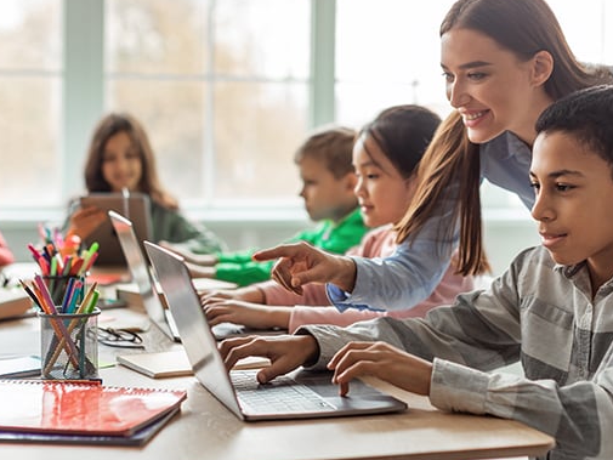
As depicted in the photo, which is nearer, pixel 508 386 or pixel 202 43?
pixel 508 386

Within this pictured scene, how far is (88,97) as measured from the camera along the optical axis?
402 cm

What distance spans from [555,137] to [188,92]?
2.99 meters

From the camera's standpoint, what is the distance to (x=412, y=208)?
6.23 feet

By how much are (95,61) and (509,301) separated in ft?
9.50

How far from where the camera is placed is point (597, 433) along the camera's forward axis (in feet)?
3.56

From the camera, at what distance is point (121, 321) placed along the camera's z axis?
191 cm

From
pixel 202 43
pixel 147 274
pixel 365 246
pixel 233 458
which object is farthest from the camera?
pixel 202 43

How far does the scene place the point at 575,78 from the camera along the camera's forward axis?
168cm

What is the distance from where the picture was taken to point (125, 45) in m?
4.11

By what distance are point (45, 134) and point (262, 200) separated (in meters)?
0.95

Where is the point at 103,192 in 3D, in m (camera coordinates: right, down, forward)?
(-0.69, -0.13, 3.39)

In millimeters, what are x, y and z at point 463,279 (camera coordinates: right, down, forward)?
(330, 105, 2109)

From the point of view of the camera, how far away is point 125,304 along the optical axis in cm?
213

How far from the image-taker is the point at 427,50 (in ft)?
14.6

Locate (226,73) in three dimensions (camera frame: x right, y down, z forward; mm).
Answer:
(-339, -662, 4218)

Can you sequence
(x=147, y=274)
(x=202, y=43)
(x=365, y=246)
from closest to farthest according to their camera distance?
(x=147, y=274) < (x=365, y=246) < (x=202, y=43)

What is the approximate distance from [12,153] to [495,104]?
2841 millimetres

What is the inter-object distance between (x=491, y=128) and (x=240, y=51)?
2688 millimetres

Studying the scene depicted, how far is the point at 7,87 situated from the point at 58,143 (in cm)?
30

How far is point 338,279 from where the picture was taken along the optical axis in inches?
66.7

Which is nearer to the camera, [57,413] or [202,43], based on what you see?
[57,413]

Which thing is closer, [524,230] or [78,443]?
[78,443]
